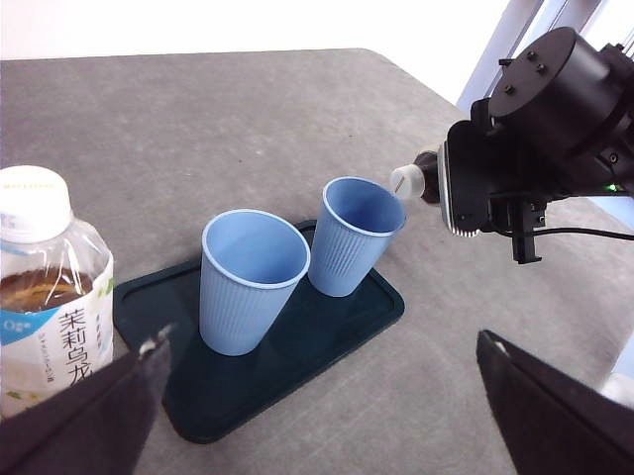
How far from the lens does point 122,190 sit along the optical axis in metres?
0.505

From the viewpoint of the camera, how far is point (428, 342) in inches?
18.93

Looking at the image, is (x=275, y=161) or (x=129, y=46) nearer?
(x=275, y=161)

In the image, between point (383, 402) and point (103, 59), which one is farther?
point (103, 59)

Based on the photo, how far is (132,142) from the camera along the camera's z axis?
0.573m

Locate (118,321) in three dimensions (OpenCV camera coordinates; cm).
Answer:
(-17.6, 7.0, 38.5)

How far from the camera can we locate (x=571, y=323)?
0.584 meters

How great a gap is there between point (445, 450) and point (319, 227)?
230mm

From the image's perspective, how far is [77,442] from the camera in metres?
0.084

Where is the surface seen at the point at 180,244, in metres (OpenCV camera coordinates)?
(-0.151, 0.006, 0.474)

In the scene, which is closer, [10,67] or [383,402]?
[383,402]

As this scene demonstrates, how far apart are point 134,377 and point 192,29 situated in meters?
0.811

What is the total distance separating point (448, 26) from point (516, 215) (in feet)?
4.000

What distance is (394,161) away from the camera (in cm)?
75.3

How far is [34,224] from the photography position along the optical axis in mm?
181

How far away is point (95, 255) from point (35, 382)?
0.239 feet

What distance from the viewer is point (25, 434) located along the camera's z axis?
7.6 centimetres

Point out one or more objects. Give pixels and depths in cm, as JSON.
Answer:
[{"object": "cap", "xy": [406, 180], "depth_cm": 41.6}]
